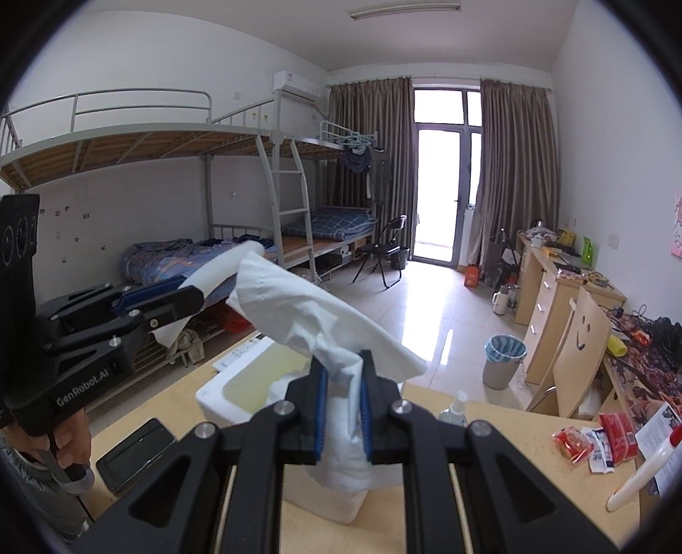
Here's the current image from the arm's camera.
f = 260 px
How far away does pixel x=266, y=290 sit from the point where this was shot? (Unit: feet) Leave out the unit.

0.4

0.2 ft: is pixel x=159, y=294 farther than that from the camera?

Yes

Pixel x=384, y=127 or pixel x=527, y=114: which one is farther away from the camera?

pixel x=384, y=127

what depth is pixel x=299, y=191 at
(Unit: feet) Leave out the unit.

11.3

